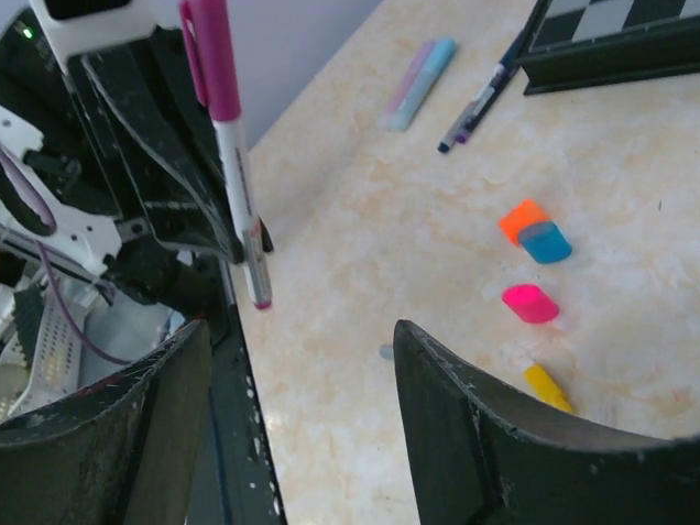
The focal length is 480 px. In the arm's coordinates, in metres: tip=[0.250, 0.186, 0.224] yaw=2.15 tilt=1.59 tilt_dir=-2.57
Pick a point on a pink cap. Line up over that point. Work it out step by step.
Pink cap: at (529, 303)
Spot straight below the gripper: (553, 485)
Error right in the image ≈ 0.029 m (measured in the arm's xy plane; from this camera angle, the point appears left of the landing spot)
Error up in the image ≈ 0.097 m
Image right, in the arm's axes = (cos(yaw), sin(yaw)) = (cos(2.15), sin(2.15)) = (-0.547, 0.837)
Image up, in the arm's axes = (-sin(yaw), cos(yaw)) = (-0.837, -0.547)
Move = error right · image right + error up · image up = 0.029 · (-0.547, 0.837) + 0.097 · (-0.837, -0.547) = (-0.097, -0.029) m
Target = tip + move = (0.250, 0.186) + (-0.097, -0.029) = (0.153, 0.157) m
Length of the move = √((-0.097)² + (-0.029)²) = 0.101 m
Lined up before the move (within 0.02 m)? 0.101 ≥ 0.02, so no
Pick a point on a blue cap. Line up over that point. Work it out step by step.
Blue cap: at (545, 242)
Spot straight below the gripper: (553, 485)
Error right in the image ≈ 0.050 m
Error up in the image ≈ 0.139 m
Image right, in the arm's axes = (cos(yaw), sin(yaw)) = (cos(2.15), sin(2.15)) = (-0.547, 0.837)
Image up, in the arm's axes = (-sin(yaw), cos(yaw)) = (-0.837, -0.547)
Move = error right · image right + error up · image up = 0.050 · (-0.547, 0.837) + 0.139 · (-0.837, -0.547) = (-0.144, -0.034) m
Target = tip + move = (0.250, 0.186) + (-0.144, -0.034) = (0.106, 0.152) m
Length of the move = √((-0.144)² + (-0.034)²) = 0.148 m
Lined up before the move (within 0.02 m)? 0.148 ≥ 0.02, so no
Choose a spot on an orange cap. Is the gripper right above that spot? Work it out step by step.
Orange cap: at (523, 220)
Spot straight below the gripper: (553, 485)
Error right in the image ≈ 0.043 m (measured in the arm's xy plane; from this camera angle, the point appears left of the landing spot)
Error up in the image ≈ 0.173 m
Image right, in the arm's axes = (cos(yaw), sin(yaw)) = (cos(2.15), sin(2.15)) = (-0.547, 0.837)
Image up, in the arm's axes = (-sin(yaw), cos(yaw)) = (-0.837, -0.547)
Move = error right · image right + error up · image up = 0.043 · (-0.547, 0.837) + 0.173 · (-0.837, -0.547) = (-0.168, -0.059) m
Target = tip + move = (0.250, 0.186) + (-0.168, -0.059) = (0.082, 0.127) m
Length of the move = √((-0.168)² + (-0.059)²) = 0.178 m
Lined up (within 0.02 m)? 0.178 ≥ 0.02, so no
